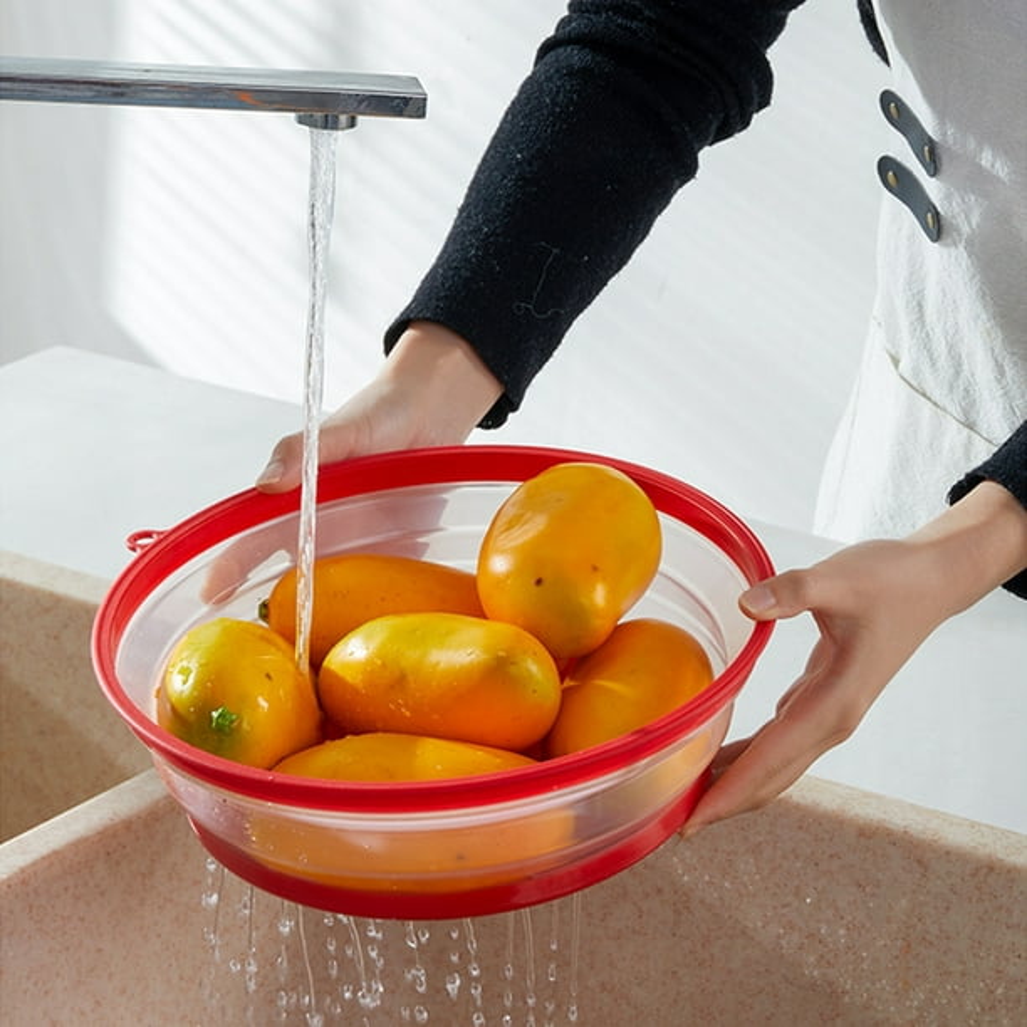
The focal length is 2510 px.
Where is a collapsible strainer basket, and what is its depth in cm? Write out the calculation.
Pixel: (435, 814)
Edge pixels: (103, 683), (727, 708)
Span in the image = √((727 - 103)² + (708 - 683)²) = 625 px
Actual span ≈ 23.8 cm
Distance = focal length × actual span / span in the image = 2510 × 23.8 / 625 = 95.6 cm
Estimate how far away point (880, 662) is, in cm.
107.6
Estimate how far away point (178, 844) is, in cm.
111.7
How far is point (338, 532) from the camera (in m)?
1.120
